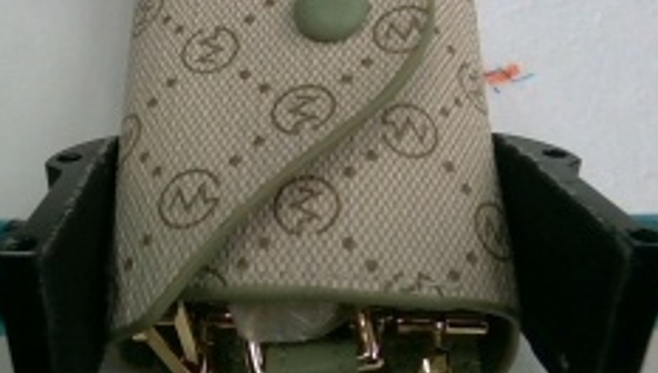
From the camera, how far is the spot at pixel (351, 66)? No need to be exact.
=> 0.08 m
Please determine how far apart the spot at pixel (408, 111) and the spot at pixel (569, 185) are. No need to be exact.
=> 0.02 m
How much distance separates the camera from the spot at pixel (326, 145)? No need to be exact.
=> 0.07 m
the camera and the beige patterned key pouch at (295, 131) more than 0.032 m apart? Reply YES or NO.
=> YES
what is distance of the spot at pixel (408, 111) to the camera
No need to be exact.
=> 0.08 m
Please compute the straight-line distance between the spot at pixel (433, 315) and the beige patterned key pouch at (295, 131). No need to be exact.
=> 0.03 m
